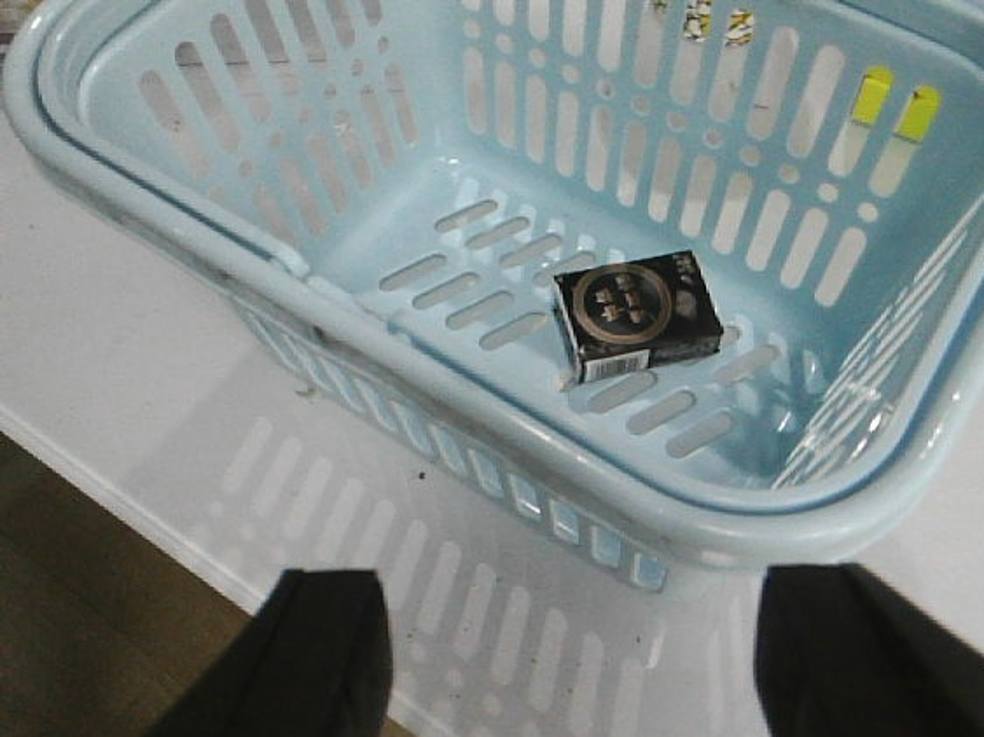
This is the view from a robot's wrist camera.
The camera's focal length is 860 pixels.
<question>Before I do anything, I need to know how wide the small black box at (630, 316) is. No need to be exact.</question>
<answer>about 7 centimetres</answer>
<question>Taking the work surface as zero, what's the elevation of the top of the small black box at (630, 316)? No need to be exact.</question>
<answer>about 3 centimetres</answer>
